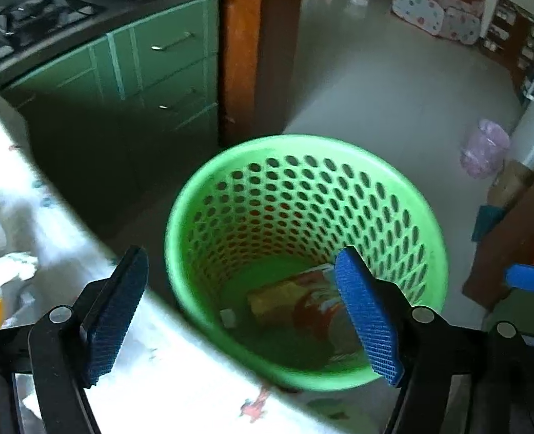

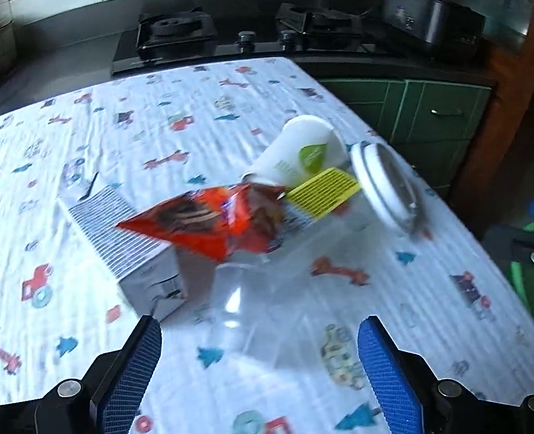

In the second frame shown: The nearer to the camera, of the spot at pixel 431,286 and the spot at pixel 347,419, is the spot at pixel 347,419.
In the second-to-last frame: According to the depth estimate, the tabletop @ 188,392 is 18.4 cm from the camera.
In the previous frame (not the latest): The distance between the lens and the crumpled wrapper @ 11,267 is 15.6 cm.
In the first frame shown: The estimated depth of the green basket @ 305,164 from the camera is 37.6 cm.
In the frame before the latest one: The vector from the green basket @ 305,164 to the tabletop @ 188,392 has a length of 28.0 cm.
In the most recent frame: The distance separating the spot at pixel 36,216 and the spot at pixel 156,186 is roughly 13.5 cm.
